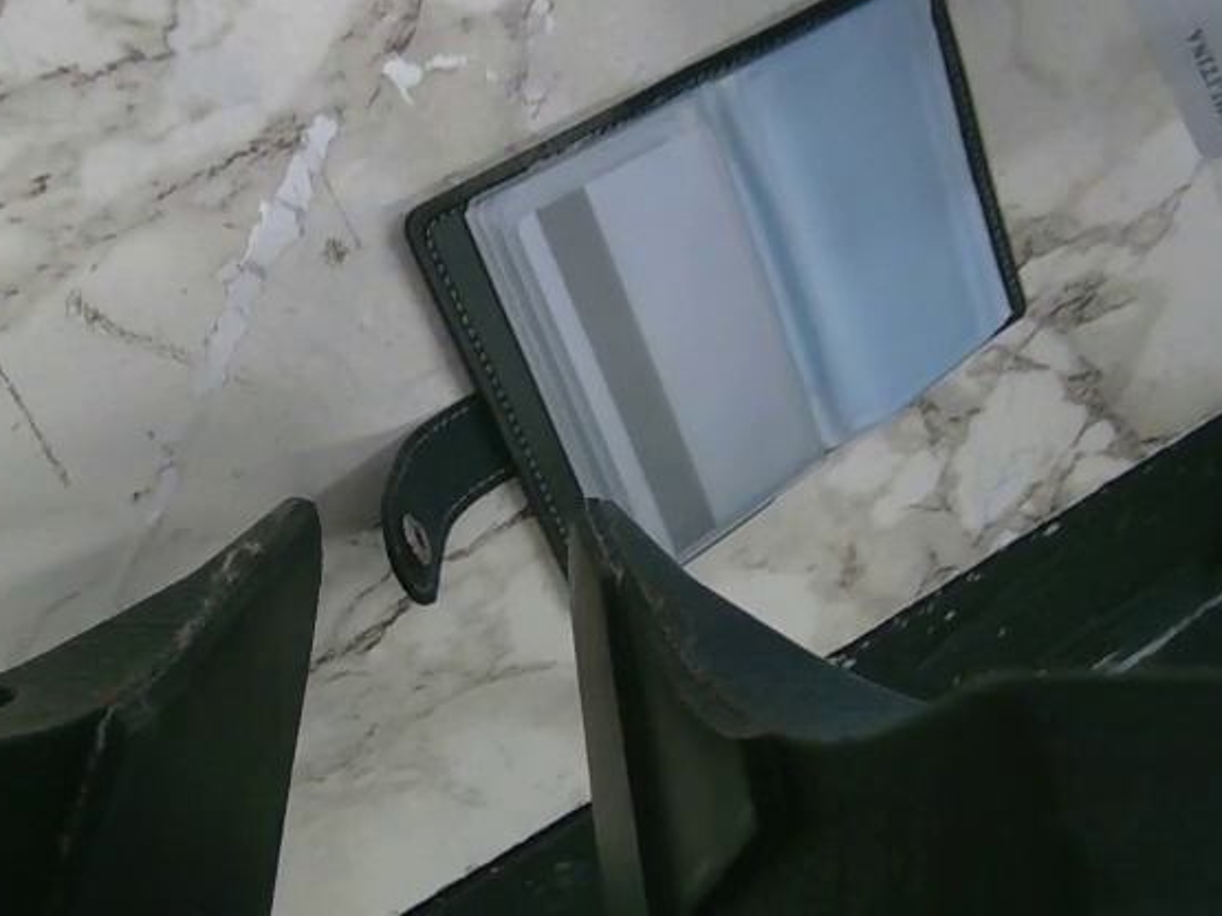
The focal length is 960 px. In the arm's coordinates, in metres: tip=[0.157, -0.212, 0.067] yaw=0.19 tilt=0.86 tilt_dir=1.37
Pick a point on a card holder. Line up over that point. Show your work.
Card holder: at (716, 271)
Spot straight below the gripper: (382, 483)
Gap right in the image ~ 0.082 m
Gap up in the image ~ 0.041 m
Image right, in the arm's axes = (cos(yaw), sin(yaw)) = (cos(0.19), sin(0.19)) = (0.982, 0.189)
Image up, in the arm's axes = (-sin(yaw), cos(yaw)) = (-0.189, 0.982)
Move = gap right * image right + gap up * image up = 0.082 * (0.982, 0.189) + 0.041 * (-0.189, 0.982) = (0.073, 0.056) m
Goal = tip + move = (0.157, -0.212) + (0.073, 0.056) = (0.230, -0.156) m
Length of the move = sqrt(0.073**2 + 0.056**2) = 0.092 m
Lined up to begin with (within 0.02 m)? 0.092 >= 0.02, so no
